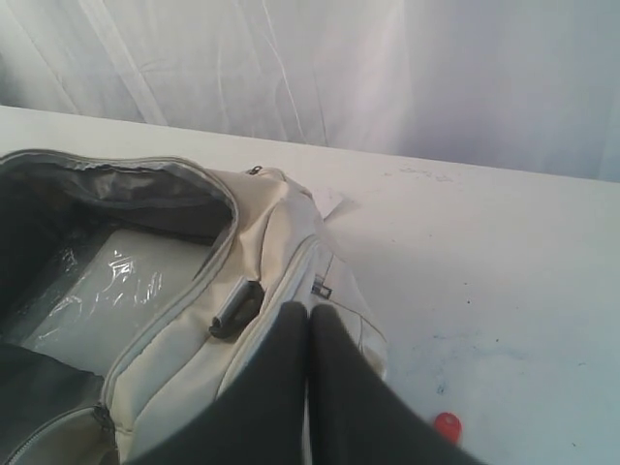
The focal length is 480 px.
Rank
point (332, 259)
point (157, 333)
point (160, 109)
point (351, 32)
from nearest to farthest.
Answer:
point (157, 333) → point (332, 259) → point (351, 32) → point (160, 109)

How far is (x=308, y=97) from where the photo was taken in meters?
0.781

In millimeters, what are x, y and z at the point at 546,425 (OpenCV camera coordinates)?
(196, 176, 397)

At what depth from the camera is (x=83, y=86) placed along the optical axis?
3.321 feet

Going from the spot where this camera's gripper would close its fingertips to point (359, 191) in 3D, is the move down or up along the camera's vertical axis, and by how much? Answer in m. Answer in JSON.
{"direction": "up", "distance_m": 0.060}

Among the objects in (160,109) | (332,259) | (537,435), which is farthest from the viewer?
(160,109)

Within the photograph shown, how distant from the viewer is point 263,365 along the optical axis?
8.5 cm

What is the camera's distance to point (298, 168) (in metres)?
0.702

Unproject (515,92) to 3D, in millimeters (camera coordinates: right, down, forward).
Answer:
(261, -151, 607)

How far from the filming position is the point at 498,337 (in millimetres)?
459

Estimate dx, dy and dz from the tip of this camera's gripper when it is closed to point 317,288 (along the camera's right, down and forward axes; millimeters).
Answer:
(8, 41, 336)

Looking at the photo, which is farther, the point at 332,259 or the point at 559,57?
the point at 559,57

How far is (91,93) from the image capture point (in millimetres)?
1017

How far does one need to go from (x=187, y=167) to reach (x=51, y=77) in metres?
0.793

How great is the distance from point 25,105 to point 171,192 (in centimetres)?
92.5

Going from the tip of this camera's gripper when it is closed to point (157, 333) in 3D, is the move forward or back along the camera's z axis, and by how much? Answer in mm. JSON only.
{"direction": "forward", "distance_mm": 203}

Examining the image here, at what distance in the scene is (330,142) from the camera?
832mm

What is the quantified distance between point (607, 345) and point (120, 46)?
2.856ft

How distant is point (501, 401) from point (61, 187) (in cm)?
49.2

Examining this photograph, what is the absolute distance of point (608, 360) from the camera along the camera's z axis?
423 millimetres

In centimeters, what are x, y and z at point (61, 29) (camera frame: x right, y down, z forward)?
(-47.0, -34.7, 91.5)

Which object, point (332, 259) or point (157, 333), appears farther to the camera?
point (332, 259)

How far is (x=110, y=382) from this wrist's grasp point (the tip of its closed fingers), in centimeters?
22.2

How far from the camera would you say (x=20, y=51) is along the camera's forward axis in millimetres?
1015

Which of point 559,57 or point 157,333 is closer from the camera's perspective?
point 157,333

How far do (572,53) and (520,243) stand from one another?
22.4 centimetres

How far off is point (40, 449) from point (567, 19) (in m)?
0.615
